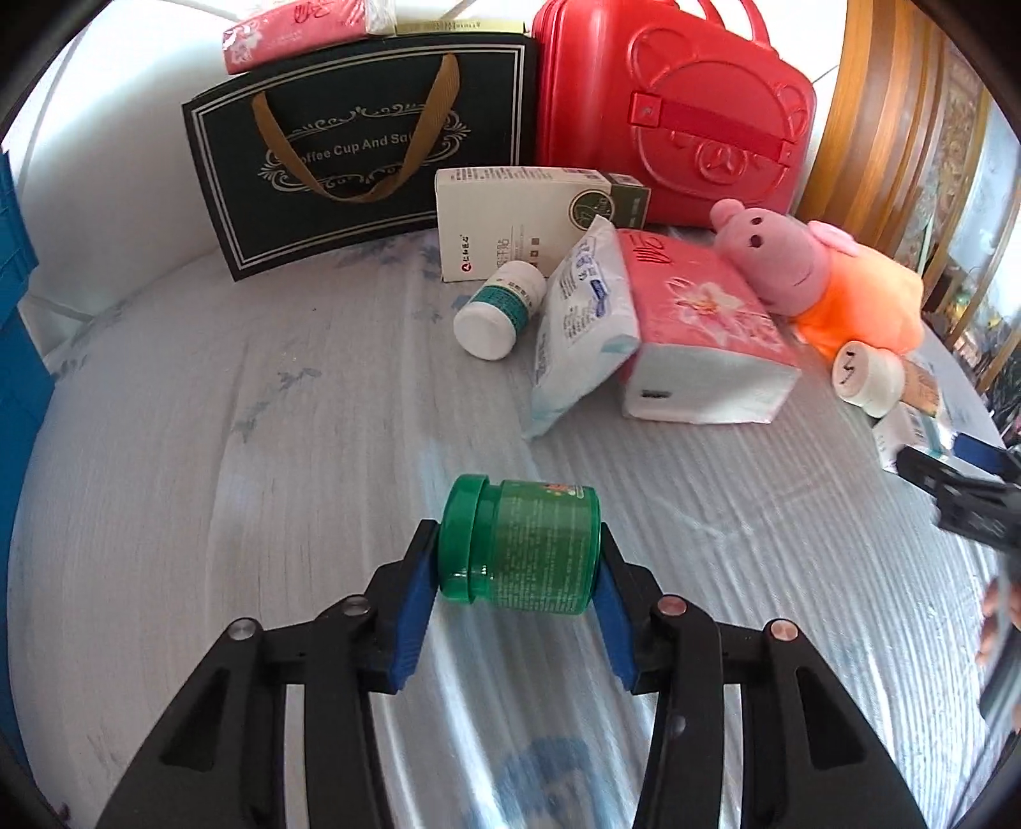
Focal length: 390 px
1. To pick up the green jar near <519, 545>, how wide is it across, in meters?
0.043
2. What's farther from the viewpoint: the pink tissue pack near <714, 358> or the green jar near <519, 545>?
pink tissue pack
